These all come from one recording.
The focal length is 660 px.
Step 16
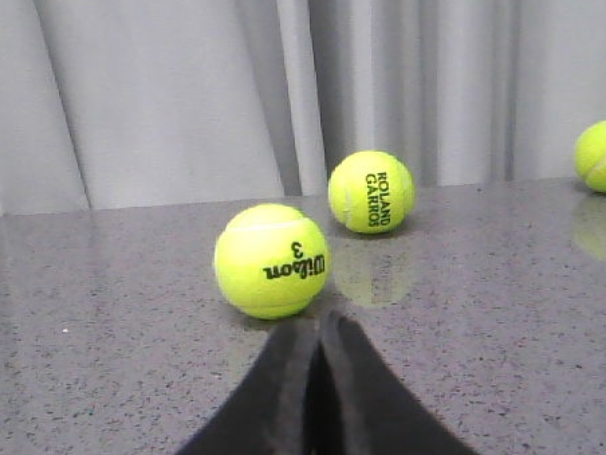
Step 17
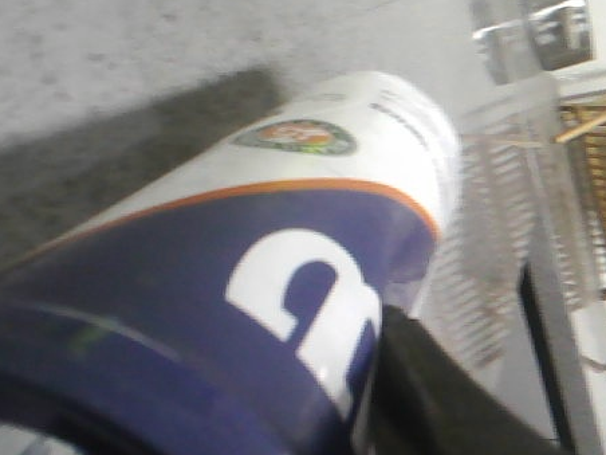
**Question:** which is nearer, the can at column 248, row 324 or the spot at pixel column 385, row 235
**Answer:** the can at column 248, row 324

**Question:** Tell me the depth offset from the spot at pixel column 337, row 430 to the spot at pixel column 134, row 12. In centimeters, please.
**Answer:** about 11.4 cm

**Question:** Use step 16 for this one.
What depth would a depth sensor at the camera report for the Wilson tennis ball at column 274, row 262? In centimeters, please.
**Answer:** about 36.3 cm

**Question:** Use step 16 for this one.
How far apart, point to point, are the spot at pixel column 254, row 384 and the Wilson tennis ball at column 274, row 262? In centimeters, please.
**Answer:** about 26.9 cm

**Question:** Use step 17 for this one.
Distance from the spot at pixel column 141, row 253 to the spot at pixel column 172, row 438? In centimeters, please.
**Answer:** about 3.0 cm

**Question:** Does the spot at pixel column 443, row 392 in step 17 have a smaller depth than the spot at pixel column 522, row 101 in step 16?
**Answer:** yes

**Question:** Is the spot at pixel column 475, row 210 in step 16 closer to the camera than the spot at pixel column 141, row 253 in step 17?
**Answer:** no

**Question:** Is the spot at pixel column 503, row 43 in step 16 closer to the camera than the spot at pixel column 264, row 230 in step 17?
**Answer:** no

